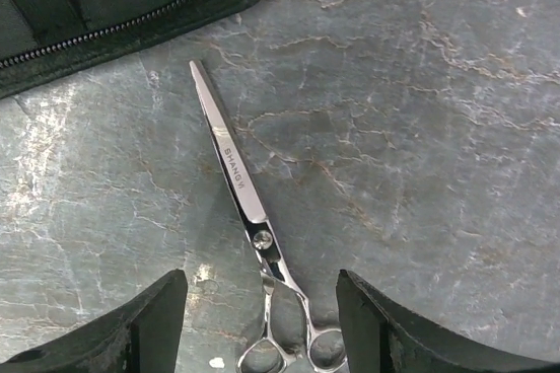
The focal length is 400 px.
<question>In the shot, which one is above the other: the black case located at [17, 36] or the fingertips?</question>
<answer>the black case located at [17, 36]</answer>
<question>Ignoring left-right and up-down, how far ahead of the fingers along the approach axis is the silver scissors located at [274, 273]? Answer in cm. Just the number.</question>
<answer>1.7</answer>
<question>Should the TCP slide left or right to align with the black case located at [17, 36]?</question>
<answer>left</answer>
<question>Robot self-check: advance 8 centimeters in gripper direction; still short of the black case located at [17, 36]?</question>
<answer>no</answer>
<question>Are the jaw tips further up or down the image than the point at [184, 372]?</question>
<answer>up</answer>
